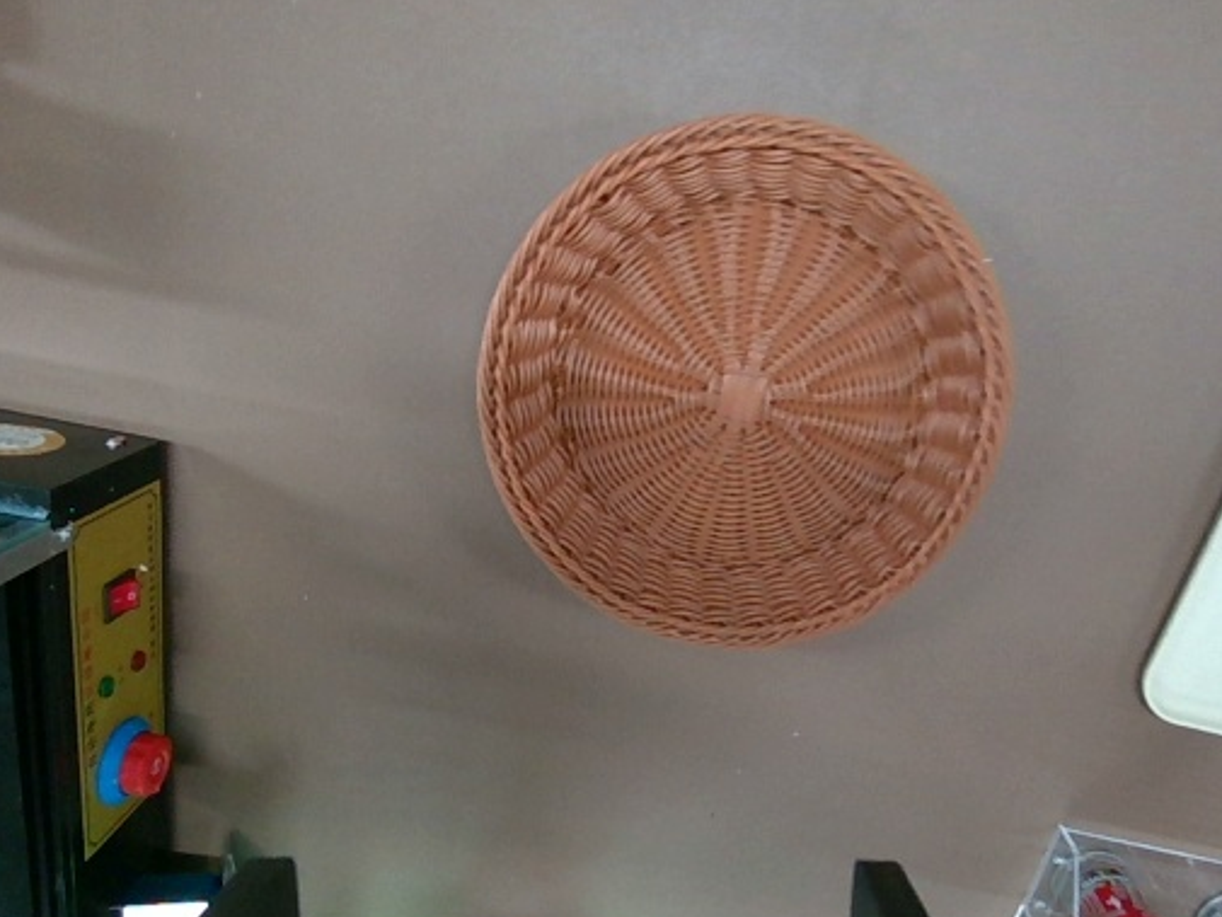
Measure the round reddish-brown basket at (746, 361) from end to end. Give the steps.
Real size: about 29.0 cm
Opposite edges: (480, 381), (1010, 381)
Size in the image = 1010 - 480 = 530 px
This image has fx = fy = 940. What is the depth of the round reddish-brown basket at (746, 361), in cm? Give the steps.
Distance from the camera = focal length * real size / size in the image = 940 * 29.0 / 530 = 51.4 cm
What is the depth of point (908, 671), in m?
0.634
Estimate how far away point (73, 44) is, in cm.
52.6
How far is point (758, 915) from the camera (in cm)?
71.3
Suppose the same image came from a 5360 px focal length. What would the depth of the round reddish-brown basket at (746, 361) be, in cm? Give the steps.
Distance from the camera = focal length * real size / size in the image = 5360 * 29.0 / 530 = 293.3 cm
